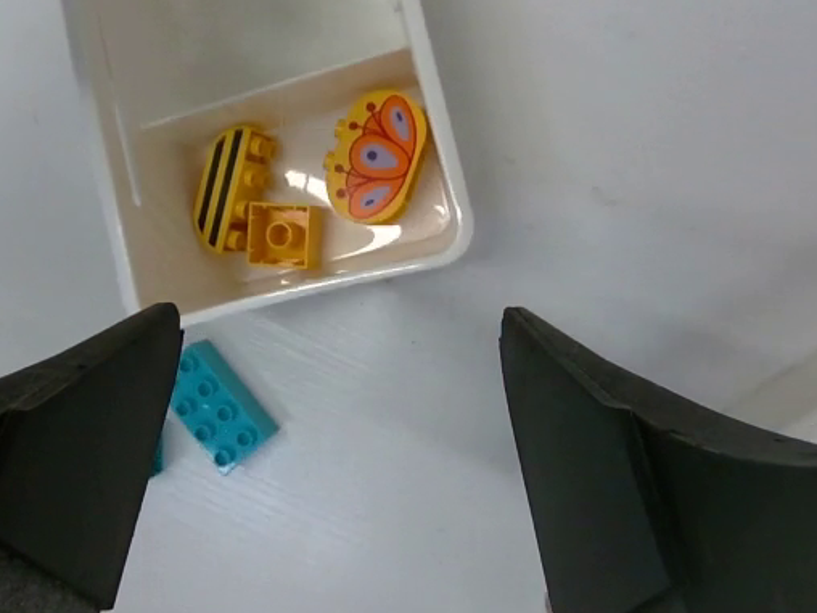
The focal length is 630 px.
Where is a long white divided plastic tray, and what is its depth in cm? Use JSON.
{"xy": [262, 10], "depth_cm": 34.3}
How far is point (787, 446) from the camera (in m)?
0.071
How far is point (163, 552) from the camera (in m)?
0.347
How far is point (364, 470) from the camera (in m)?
0.325
